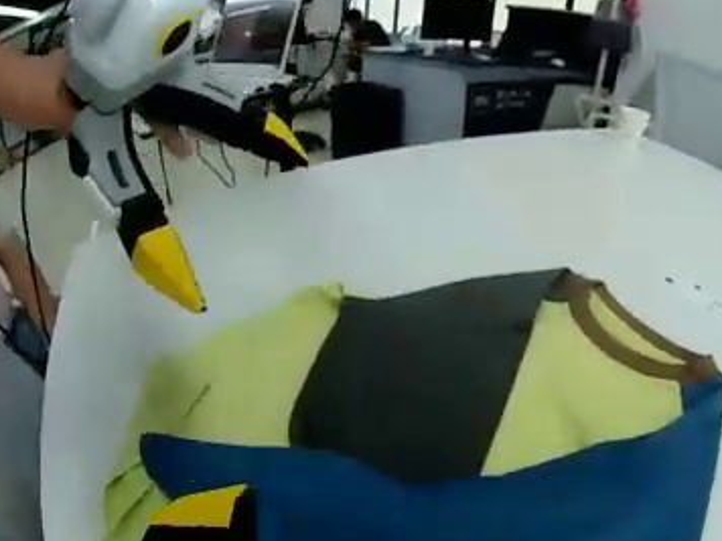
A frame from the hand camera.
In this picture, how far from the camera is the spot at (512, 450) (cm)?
Around 22.1 cm.
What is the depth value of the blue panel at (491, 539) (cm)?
Around 15.4 cm.
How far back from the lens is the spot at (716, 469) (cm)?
Around 17.7 cm.
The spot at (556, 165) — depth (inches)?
Around 24.7 in.
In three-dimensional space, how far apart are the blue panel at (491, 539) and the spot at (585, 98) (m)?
Around 2.471 m.
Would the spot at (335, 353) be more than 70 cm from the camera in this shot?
No.
